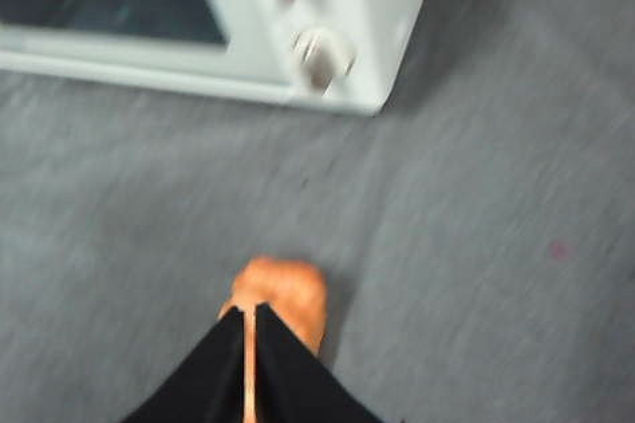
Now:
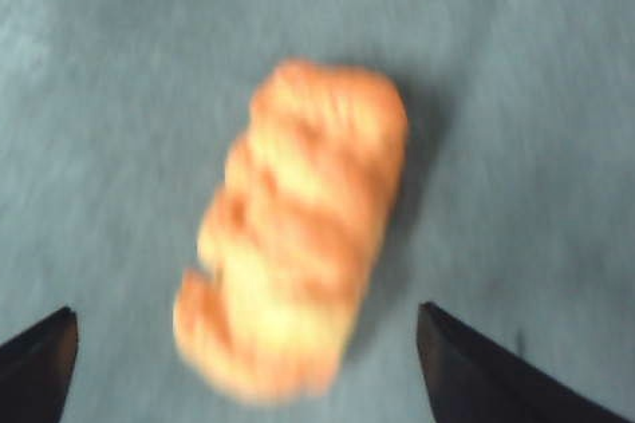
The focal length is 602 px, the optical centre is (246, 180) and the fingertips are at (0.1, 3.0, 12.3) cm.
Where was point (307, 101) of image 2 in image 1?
[268, 278]
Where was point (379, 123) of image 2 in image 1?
[310, 291]
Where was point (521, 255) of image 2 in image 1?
[399, 372]
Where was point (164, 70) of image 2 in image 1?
[174, 267]
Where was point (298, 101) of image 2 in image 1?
[262, 279]
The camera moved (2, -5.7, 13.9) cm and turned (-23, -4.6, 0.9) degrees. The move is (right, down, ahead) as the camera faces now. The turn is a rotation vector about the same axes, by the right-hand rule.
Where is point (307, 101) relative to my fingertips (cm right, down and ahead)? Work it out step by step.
Match in image 1: (268, 278)
Lens distortion: small
Corrected for the turn = (268, 278) rotated by (23, 4.6, -0.9) degrees = (318, 32)
Parallax in y = 32 - 101 = -69 px
Pixels from centre = 32 - 180 = -148 px
Depth = (focal length * move down - pixels from centre * move ahead) / parallax = (602 * (-5.7) - (-148) * 13.9) / (-69) = (-3431.4 - (-2057.2)) / (-69) = -1374.2 / (-69) = 19.9 cm
Right of the camera = (x - centre x) * depth / focal length = (307 - 246) * 19.9 / 602 = 2.0 cm
Down from the camera = (y - centre y) * depth / focal length = (101 - 180) * 19.9 / 602 = -2.6 cm
Offset = (right, down, depth) - fingertips = (2.0, -2.6, 19.9) - (0.1, 3.0, 12.3) = (1.9, -5.6, 7.6) cm
Would closing now pinch that exact spot? no
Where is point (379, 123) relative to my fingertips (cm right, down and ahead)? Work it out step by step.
Match in image 1: (310, 291)
Lens distortion: small
Corrected for the turn = (310, 291) rotated by (23, 4.6, -0.9) degrees = (361, 44)
Parallax in y = 44 - 123 = -79 px
Pixels from centre = 44 - 180 = -136 px
Depth = (focal length * move down - pixels from centre * move ahead) / parallax = (602 * (-5.7) - (-136) * 13.9) / (-79) = (-3431.4 - (-1890.4)) / (-79) = -1541 / (-79) = 19.5 cm
Right of the camera = (x - centre x) * depth / focal length = (379 - 246) * 19.5 / 602 = 4.3 cm
Down from the camera = (y - centre y) * depth / focal length = (123 - 180) * 19.5 / 602 = -1.8 cm
Offset = (right, down, depth) - fingertips = (4.3, -1.8, 19.5) - (0.1, 3.0, 12.3) = (4.2, -4.8, 7.2) cm
Would closing now pinch that exact spot? no
